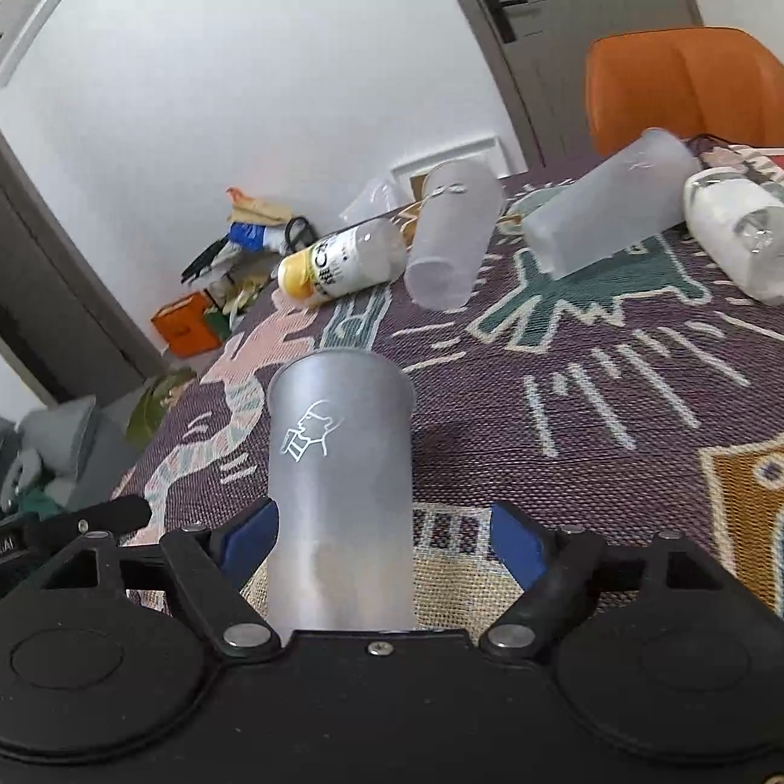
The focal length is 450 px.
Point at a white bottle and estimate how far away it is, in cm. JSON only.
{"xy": [747, 236], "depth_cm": 19.1}
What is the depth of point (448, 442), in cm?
26.3
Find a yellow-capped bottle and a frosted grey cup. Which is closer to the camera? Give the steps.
Yellow-capped bottle: at (342, 259), depth ~ 40.9 cm
Frosted grey cup: at (342, 482), depth ~ 19.1 cm
Compare the depths: 19.1 < 40.9
Answer: frosted grey cup
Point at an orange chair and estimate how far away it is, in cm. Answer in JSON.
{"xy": [698, 84], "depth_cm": 48.7}
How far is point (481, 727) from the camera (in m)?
0.040
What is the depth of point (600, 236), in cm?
29.8
